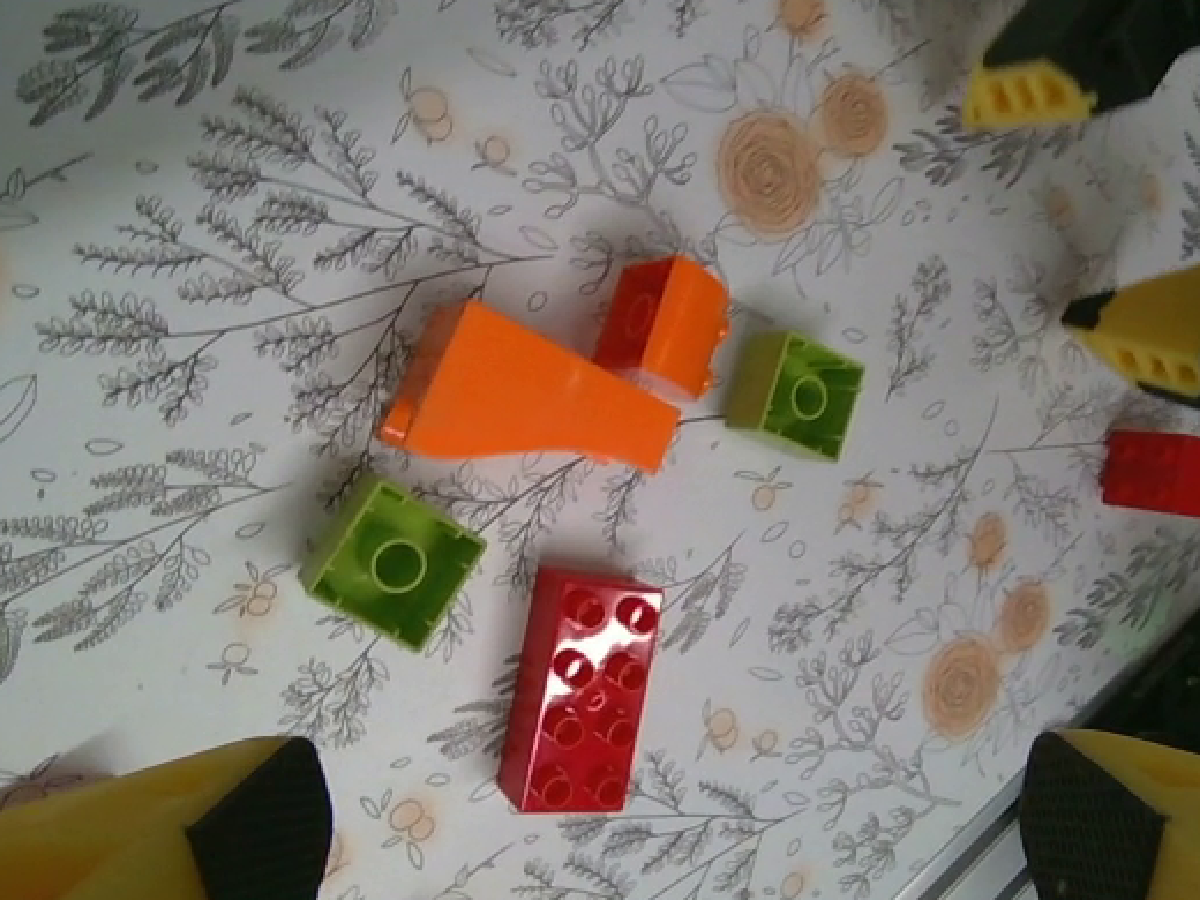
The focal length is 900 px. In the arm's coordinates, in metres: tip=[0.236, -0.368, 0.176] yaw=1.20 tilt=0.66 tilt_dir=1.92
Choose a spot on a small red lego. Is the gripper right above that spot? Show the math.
Small red lego: pixel (594, 624)
Going straight down, the gripper lands at: (381, 577)
Gap right in the image ≈ 0.055 m
Gap up in the image ≈ -0.018 m
Image right, in the arm's axes = (cos(yaw), sin(yaw)) = (cos(1.20), sin(1.20)) = (0.362, 0.932)
Image up, in the arm's axes = (-sin(yaw), cos(yaw)) = (-0.932, 0.362)
Move = gap right × image right + gap up × image up = 0.055 × (0.362, 0.932) + (-0.018) × (-0.932, 0.362) = (0.037, 0.045) m
New position = tip + move = (0.236, -0.368) + (0.037, 0.045) = (0.273, -0.323) m
Length of the move = √(0.037² + 0.045²) = 0.058 m
Lined up (within 0.02 m)? 0.058 ≥ 0.02, so no
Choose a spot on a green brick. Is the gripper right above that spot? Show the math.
Green brick: pixel (395, 559)
Going straight down, the gripper lands at: (381, 577)
Gap right in the image ≈ 0.004 m
Gap up in the image ≈ 0.004 m
Image right, in the arm's axes = (cos(yaw), sin(yaw)) = (cos(1.20), sin(1.20)) = (0.362, 0.932)
Image up, in the arm's axes = (-sin(yaw), cos(yaw)) = (-0.932, 0.362)
Move = gap right × image right + gap up × image up = 0.004 × (0.362, 0.932) + 0.004 × (-0.932, 0.362) = (-0.002, 0.005) m
New position = tip + move = (0.236, -0.368) + (-0.002, 0.005) = (0.234, -0.363) m
Length of the move = √((-0.002)² + 0.005²) = 0.005 m
Lined up (within 0.02 m)? 0.005 < 0.02, so yes
